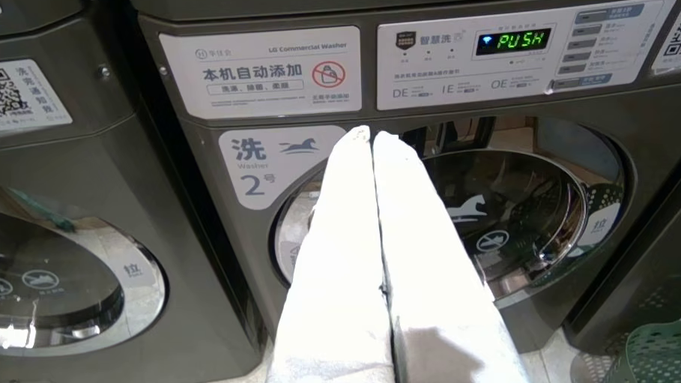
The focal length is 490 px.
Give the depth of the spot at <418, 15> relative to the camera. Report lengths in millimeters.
452mm
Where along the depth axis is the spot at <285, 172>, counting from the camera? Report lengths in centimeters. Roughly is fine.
62cm
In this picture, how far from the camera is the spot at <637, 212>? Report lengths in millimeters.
796mm
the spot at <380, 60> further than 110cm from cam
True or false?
False
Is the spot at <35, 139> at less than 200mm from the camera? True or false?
False
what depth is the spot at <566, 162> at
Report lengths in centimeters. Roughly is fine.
66cm
